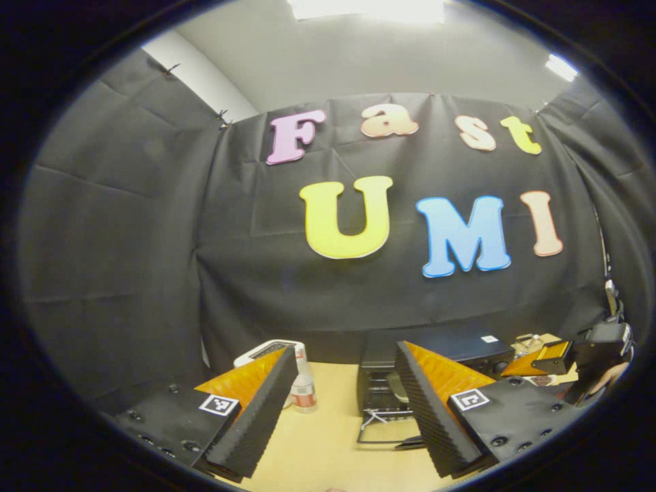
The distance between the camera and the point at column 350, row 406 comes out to 44.5 cm.
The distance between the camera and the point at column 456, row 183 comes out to 72.7 cm.
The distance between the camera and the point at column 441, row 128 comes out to 77.9 cm.
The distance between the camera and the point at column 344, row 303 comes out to 75.5 cm.
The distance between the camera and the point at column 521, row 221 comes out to 62.2 cm.
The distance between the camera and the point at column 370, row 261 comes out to 75.9 cm.
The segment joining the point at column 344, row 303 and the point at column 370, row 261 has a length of 19.6 cm.
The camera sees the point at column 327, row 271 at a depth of 78.1 cm.
